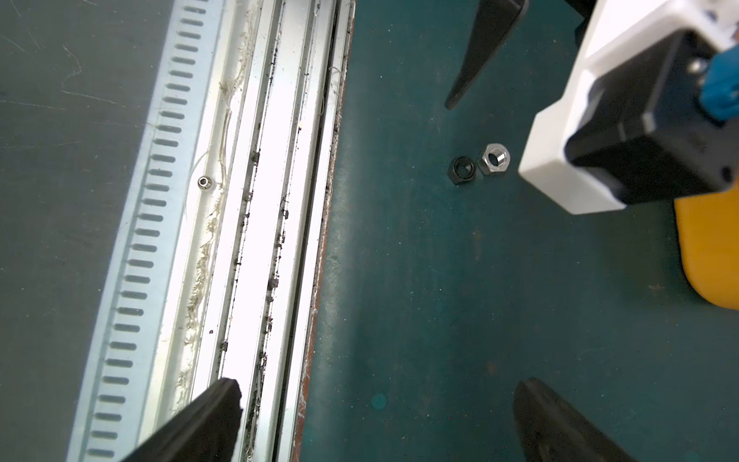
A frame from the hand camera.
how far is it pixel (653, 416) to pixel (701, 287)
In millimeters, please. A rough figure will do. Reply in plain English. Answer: It comes to 119 millimeters.
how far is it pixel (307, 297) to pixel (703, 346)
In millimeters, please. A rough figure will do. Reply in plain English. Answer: It comes to 368 millimeters.
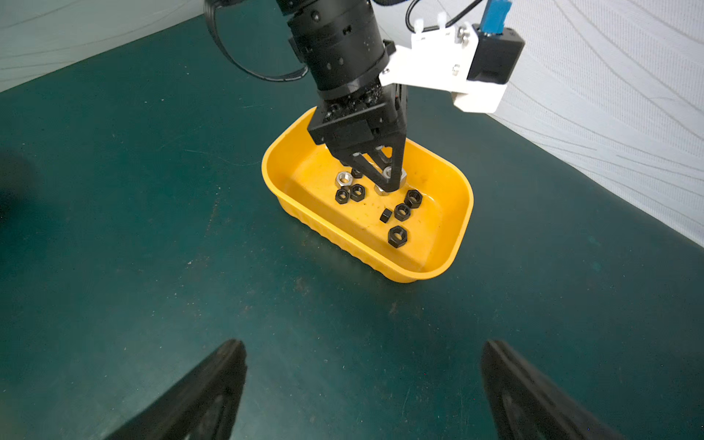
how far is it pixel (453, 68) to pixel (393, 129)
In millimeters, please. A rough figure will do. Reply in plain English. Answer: It comes to 61 millimeters.
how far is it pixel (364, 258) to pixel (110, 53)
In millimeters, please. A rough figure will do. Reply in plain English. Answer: It comes to 553 millimeters.
